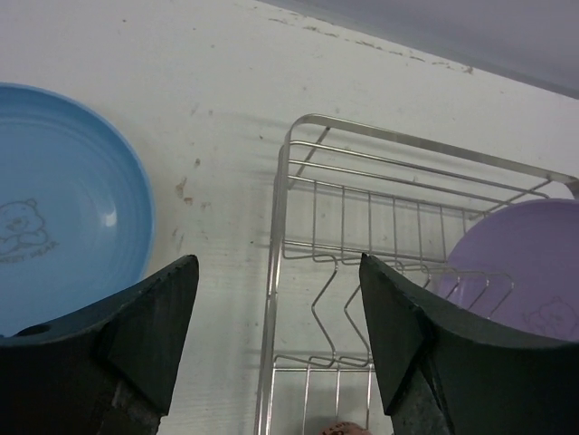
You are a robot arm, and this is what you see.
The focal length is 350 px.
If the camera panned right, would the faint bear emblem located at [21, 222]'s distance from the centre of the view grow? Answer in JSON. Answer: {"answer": "yes"}
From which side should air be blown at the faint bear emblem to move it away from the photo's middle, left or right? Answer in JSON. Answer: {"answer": "right"}
